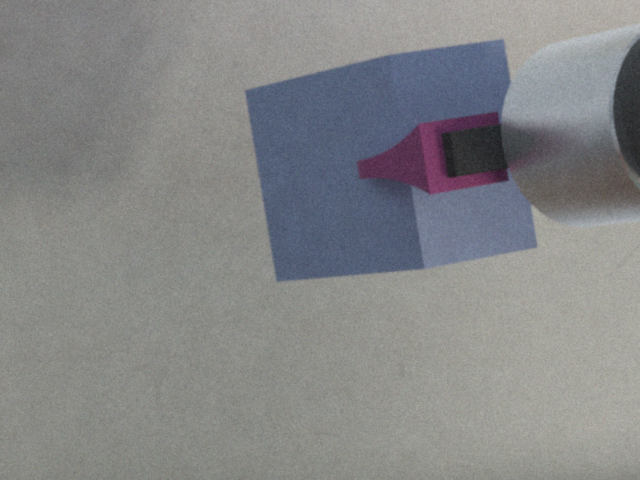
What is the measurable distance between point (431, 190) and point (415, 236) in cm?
7.2

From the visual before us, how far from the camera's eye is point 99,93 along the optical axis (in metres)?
1.057

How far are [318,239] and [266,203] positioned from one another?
0.135 ft

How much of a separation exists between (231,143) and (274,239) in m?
0.152

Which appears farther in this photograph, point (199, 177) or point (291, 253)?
point (199, 177)

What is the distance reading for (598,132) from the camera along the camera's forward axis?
73.8cm

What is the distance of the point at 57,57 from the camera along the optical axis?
1042mm

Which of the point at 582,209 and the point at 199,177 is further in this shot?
the point at 199,177

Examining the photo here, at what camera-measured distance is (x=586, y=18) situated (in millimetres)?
1065

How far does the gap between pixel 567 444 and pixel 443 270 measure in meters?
0.145

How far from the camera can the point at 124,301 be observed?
113.7 cm

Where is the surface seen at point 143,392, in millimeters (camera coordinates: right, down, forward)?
(-87, 76, 1176)

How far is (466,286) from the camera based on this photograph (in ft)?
3.802

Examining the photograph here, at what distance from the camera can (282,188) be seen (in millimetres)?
928

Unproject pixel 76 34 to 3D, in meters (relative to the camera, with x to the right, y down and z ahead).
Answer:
(-0.106, -0.090, 1.035)

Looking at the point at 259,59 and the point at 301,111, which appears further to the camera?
the point at 259,59

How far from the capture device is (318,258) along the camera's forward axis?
91.1 cm
